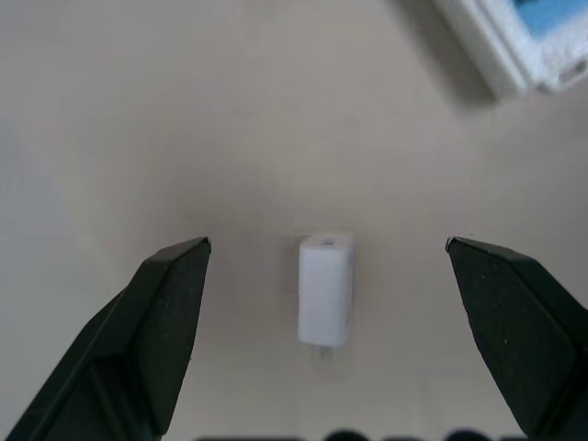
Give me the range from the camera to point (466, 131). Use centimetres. 17.3
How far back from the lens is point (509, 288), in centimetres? 7.6
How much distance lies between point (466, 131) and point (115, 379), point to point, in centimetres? 17.4
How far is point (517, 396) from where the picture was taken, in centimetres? 7.4
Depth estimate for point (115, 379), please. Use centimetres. 6.0
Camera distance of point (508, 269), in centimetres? 7.7
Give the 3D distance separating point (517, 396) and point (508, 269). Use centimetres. 2.6
